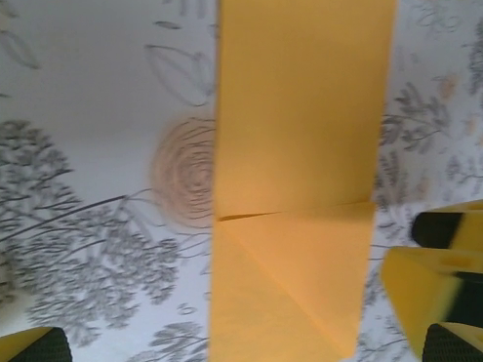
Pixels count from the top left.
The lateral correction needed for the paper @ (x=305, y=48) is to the right.
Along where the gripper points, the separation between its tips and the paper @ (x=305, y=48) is 3.8 in.
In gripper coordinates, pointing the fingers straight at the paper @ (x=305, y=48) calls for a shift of 1.0 in to the right and 2.4 in up.
